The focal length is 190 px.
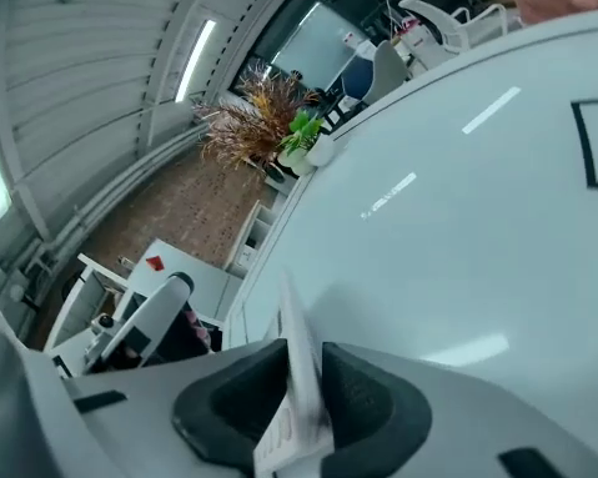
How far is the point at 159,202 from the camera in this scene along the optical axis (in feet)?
8.003

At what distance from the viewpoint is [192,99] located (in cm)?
290.9

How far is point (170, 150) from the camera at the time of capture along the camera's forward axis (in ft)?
8.953

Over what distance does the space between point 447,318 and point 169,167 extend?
3.880 m

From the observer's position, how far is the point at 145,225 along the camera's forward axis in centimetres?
215.5

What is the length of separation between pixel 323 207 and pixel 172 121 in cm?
406.9

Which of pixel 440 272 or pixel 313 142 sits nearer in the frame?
pixel 440 272

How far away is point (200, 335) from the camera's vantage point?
0.172 metres

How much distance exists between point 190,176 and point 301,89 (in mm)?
2775

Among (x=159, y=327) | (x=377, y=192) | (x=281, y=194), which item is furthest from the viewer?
(x=281, y=194)

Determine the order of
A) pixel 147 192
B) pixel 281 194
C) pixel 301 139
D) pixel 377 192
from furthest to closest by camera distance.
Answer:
pixel 281 194 > pixel 147 192 > pixel 301 139 > pixel 377 192

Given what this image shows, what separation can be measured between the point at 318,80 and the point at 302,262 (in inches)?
171.75

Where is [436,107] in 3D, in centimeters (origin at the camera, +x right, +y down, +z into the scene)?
(13.4, -13.3, 13.9)

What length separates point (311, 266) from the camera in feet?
0.682

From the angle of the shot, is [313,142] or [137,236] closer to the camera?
[313,142]

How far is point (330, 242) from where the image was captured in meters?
0.197

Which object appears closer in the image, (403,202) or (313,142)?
(403,202)

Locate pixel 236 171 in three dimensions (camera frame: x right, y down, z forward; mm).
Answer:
(-1329, -1437, 3816)

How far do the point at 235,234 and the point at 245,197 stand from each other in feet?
3.036

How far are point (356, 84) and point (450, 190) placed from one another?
204.9 cm

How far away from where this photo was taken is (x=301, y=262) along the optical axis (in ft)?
0.772

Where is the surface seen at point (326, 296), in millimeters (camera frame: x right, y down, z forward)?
(24, 50, 156)

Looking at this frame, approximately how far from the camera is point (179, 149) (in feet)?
9.980
